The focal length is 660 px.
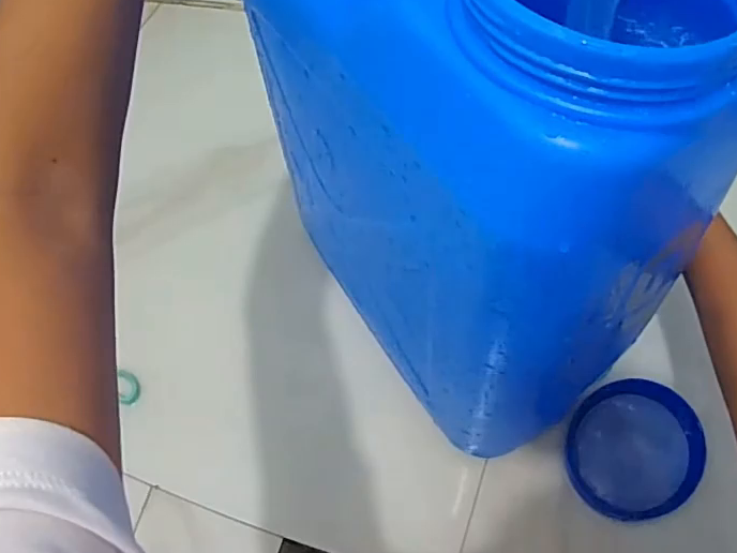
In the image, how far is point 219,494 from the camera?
53.8 centimetres

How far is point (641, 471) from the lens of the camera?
1.648ft

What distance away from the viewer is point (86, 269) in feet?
0.74

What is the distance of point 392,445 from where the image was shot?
0.56m

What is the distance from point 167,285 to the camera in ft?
2.11

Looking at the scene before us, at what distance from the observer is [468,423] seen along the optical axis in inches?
19.25

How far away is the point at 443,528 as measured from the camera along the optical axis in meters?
0.51

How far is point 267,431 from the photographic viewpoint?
1.860 ft

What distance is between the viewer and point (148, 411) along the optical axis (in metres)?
0.58
